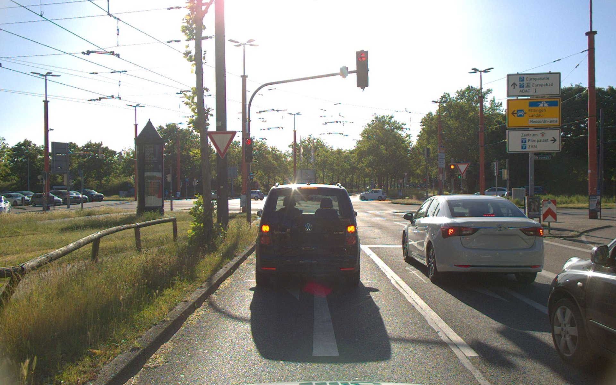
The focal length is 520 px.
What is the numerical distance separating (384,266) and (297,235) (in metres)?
3.14

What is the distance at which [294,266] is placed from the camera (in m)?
7.95

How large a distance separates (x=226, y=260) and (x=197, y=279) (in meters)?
2.21

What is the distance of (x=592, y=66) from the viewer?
2951 centimetres

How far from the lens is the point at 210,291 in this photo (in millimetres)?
7371

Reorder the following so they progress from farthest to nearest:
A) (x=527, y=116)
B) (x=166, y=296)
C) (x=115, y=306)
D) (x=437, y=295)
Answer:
(x=527, y=116), (x=437, y=295), (x=166, y=296), (x=115, y=306)

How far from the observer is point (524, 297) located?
773 centimetres

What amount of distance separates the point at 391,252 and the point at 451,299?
18.2 feet

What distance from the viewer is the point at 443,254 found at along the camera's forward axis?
8544 millimetres

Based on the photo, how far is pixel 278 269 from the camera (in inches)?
314

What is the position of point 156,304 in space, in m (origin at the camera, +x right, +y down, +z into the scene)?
(-1.89, 1.33, 6.25)

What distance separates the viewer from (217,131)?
1454 centimetres

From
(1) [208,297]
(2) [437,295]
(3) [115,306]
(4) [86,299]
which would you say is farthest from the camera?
(2) [437,295]

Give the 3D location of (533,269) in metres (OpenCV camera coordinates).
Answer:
(3.45, 1.20, 8.11)

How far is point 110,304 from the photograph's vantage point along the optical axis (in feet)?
19.7

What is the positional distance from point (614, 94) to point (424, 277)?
66272 mm

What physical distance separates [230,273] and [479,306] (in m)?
4.28

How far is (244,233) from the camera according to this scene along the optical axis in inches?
553

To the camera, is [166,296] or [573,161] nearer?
[166,296]

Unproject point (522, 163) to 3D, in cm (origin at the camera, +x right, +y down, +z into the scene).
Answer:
(2795, -324, 6905)

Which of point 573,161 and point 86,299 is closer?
point 86,299

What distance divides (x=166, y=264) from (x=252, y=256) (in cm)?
439

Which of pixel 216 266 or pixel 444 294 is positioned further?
pixel 216 266
